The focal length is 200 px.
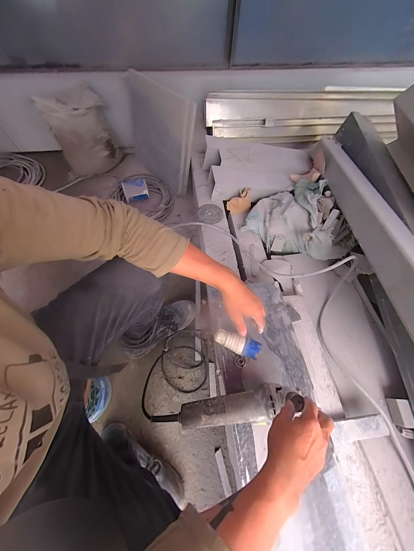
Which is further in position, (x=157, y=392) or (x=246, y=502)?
(x=157, y=392)

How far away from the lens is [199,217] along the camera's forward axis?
0.799 m

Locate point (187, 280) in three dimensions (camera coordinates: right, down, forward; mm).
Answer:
(-91, 23, 897)

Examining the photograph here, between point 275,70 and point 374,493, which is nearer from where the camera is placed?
point 374,493

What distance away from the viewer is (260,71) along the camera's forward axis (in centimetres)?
102.5

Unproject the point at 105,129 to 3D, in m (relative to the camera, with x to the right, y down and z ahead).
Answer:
(-0.533, -0.770, 1.031)

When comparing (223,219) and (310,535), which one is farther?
(223,219)

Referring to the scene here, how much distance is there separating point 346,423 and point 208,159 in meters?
1.036

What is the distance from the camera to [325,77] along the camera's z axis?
1016 mm

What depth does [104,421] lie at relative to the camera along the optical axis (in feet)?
2.108

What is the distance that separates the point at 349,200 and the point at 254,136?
0.707 m

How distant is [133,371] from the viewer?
71.7 cm

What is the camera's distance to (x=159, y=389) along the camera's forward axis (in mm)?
702

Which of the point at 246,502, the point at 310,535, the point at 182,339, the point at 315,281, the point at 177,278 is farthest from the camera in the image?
the point at 177,278

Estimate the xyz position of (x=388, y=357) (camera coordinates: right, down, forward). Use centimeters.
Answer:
(56.0, 25.2, 60.6)

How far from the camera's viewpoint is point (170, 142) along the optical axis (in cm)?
97.7

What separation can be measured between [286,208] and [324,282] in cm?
30.9

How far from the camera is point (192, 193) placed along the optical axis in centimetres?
106.2

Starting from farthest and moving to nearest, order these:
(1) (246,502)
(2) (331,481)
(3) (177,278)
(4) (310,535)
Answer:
(3) (177,278)
(2) (331,481)
(4) (310,535)
(1) (246,502)

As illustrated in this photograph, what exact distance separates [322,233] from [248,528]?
735mm

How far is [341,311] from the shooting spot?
2.206 feet

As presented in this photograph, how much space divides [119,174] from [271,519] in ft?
4.781

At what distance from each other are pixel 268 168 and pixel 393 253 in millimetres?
586
